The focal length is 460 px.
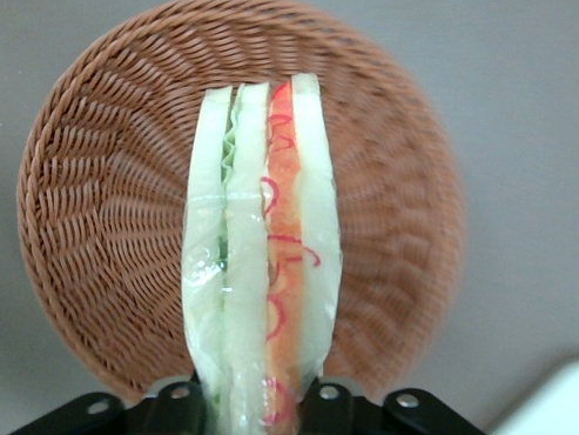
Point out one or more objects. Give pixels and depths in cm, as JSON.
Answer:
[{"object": "sandwich", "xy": [262, 265], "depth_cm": 13.1}]

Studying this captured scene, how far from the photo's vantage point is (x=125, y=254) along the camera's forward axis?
0.35 meters

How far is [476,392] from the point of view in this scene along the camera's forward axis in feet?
1.19

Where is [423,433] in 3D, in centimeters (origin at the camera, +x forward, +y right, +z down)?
(10.0, 2.9, 4.7)

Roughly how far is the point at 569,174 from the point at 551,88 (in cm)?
6.3

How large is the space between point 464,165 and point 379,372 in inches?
6.25

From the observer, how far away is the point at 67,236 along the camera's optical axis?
1.082ft

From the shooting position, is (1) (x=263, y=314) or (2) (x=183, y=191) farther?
(2) (x=183, y=191)

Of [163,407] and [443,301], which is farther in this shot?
[443,301]

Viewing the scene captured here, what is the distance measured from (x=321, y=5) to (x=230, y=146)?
210 millimetres

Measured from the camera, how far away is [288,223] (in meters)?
0.14

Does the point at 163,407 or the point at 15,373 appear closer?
the point at 163,407

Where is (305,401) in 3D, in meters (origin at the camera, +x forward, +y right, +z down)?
(0.115, 0.004, 0.046)

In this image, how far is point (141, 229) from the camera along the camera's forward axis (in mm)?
346

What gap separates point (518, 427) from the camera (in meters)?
0.36

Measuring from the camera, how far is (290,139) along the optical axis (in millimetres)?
156

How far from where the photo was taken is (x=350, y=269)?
1.115ft

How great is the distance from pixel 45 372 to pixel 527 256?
1.325ft
